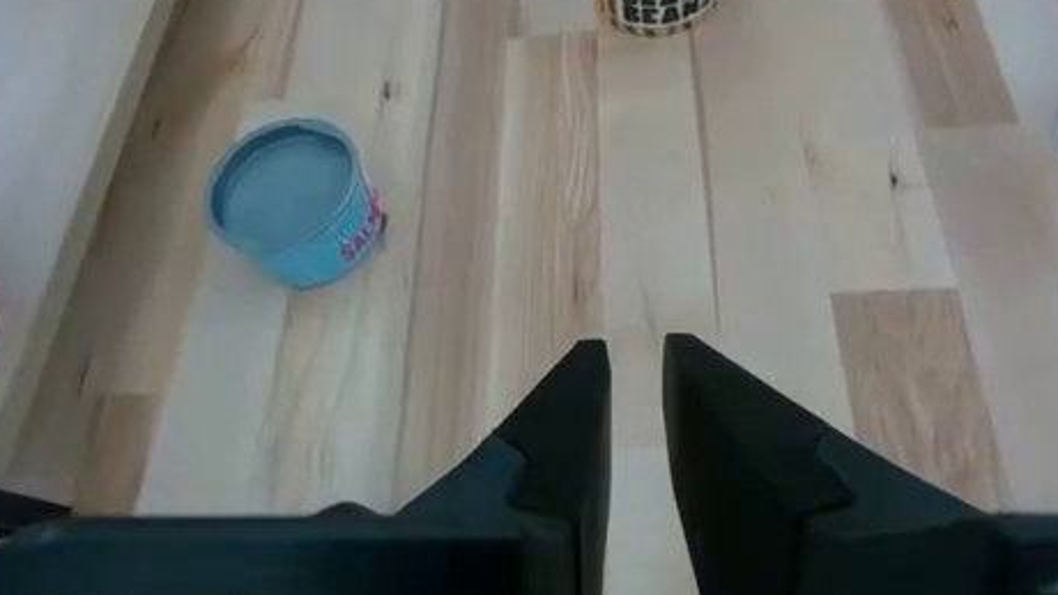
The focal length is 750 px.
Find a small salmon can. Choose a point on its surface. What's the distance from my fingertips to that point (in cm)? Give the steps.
Where the fingertips would meet: at (632, 369), depth ≈ 11.0 cm
Small salmon can: at (297, 212), depth ≈ 30.6 cm
Ahead = object depth − fingertip depth = 30.6 − 11.0 = 19.6 cm
Right of the fingertips ≈ -11.9 cm
Down from the fingertips ≈ -3.0 cm
Total distance = √(ahead² + right² + down²) = √(19.6² + (-11.9)² + (-3.0)²) = 23.1 cm
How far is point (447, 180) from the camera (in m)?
0.335
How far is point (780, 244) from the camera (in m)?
0.301
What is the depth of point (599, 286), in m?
0.301
